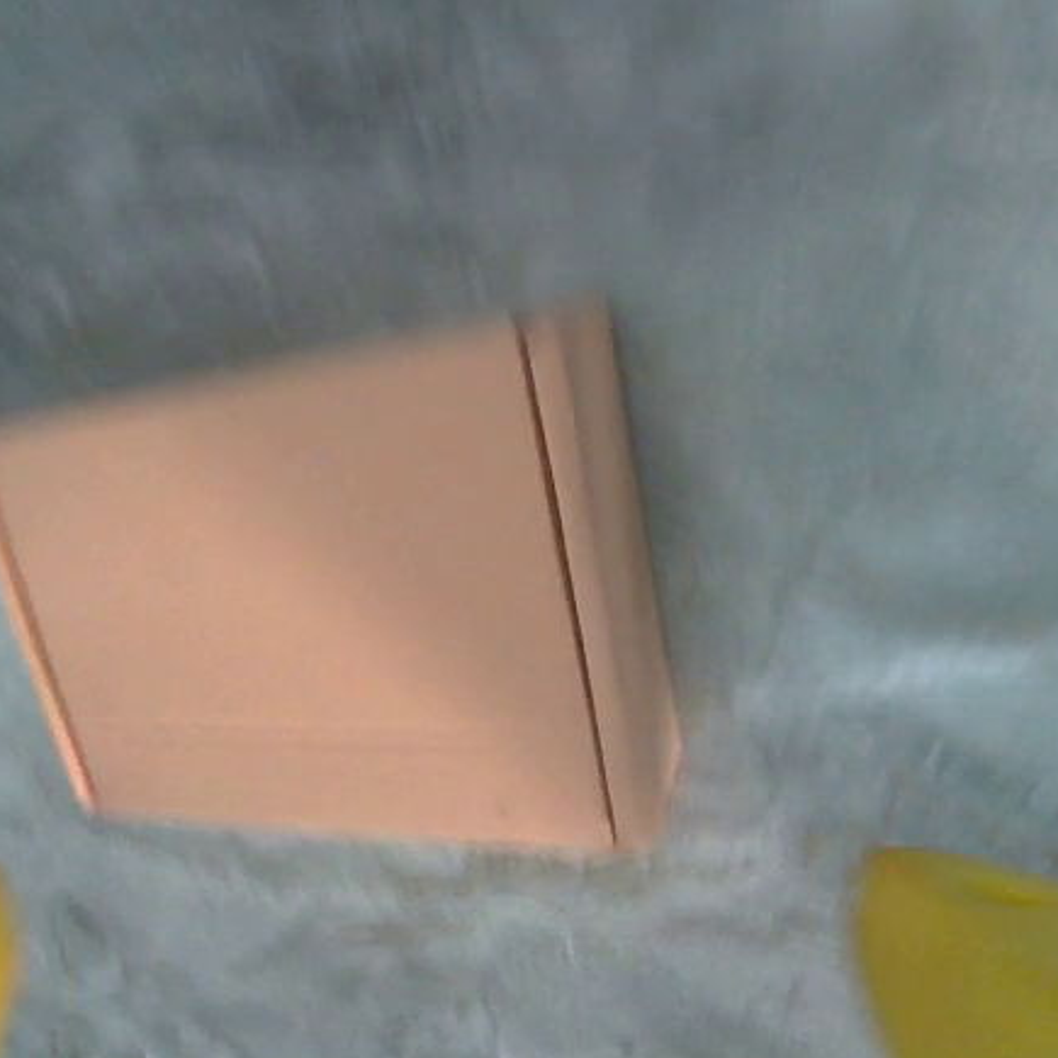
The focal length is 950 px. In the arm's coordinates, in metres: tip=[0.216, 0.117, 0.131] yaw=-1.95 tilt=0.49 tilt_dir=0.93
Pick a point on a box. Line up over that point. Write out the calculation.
Box: at (334, 592)
Going straight down, the gripper lands at: (701, 540)
Offset right in the picture ≈ -0.062 m
Offset up in the picture ≈ -0.005 m
Picture right, in the arm's axes = (cos(yaw), sin(yaw)) = (cos(-1.95), sin(-1.95)) = (-0.370, -0.929)
Picture up, in the arm's axes = (-sin(yaw), cos(yaw)) = (0.929, -0.370)
Move = offset right × picture right + offset up × picture up = -0.062 × (-0.370, -0.929) + (-0.005) × (0.929, -0.370) = (0.018, 0.059) m
Target = tip + move = (0.216, 0.117) + (0.018, 0.059) = (0.234, 0.176) m
Length of the move = √(0.018² + 0.059²) = 0.062 m
Lined up to begin with (within 0.02 m)? 0.062 ≥ 0.02, so no
